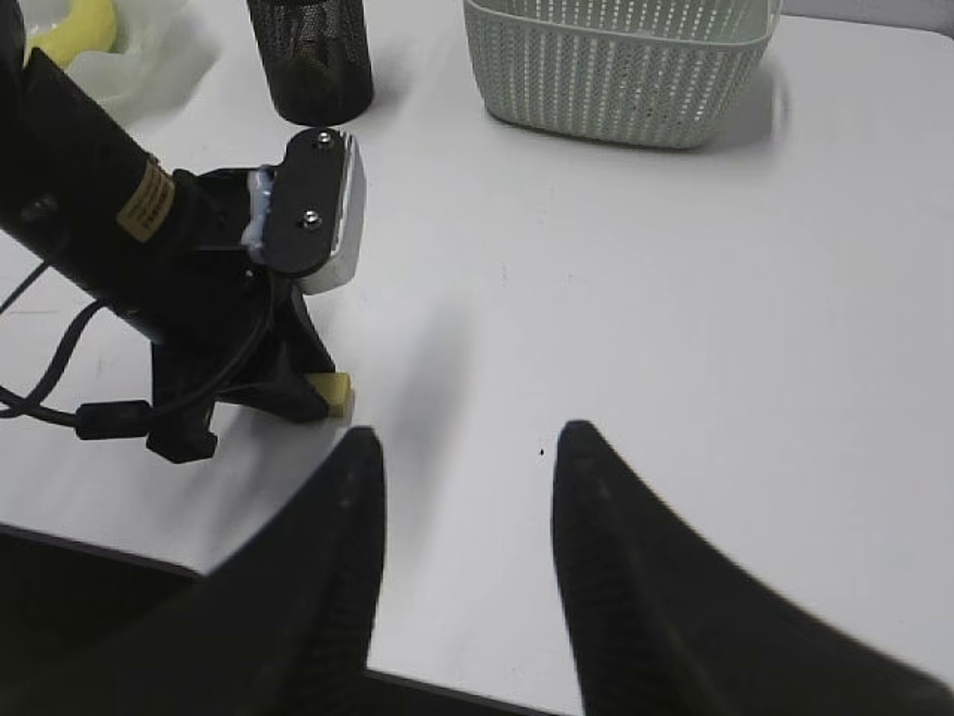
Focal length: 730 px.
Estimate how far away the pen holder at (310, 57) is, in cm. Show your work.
True span ≈ 7.2 cm
Edge pixels: (263, 66), (368, 53)
Apparent span = √((368 − 263)² + (66 − 53)²) = 106 px
Distance = focal length × true span / apparent span = 730 × 7.2 / 106 = 49.6 cm
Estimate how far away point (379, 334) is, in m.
0.413
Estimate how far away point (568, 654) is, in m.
0.313
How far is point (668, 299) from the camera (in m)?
0.428
